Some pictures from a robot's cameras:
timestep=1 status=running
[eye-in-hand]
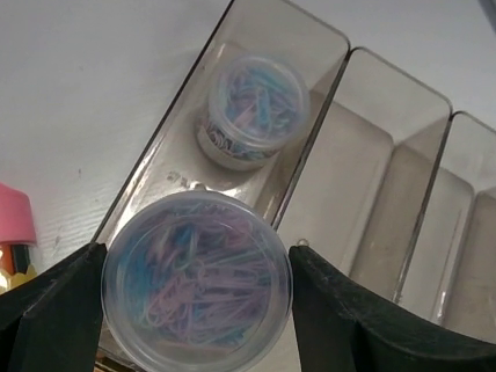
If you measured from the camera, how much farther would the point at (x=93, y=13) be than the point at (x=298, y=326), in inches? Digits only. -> 6.7
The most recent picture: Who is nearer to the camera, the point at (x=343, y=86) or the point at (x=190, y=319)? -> point at (x=190, y=319)
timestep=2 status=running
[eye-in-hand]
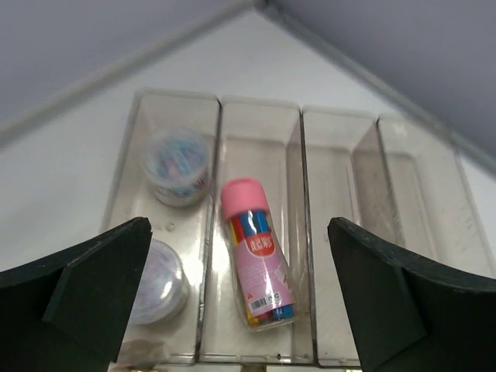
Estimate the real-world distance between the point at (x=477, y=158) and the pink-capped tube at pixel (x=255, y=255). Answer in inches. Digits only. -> 13.4
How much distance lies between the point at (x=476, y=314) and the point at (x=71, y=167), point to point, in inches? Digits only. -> 13.5
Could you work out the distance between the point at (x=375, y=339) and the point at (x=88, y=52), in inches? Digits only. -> 16.1
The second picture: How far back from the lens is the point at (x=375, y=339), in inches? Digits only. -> 3.8
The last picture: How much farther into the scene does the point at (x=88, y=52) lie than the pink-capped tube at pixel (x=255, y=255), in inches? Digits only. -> 4.4
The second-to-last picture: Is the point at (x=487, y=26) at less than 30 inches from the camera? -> yep
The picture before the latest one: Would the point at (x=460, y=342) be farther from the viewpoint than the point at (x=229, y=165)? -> nope
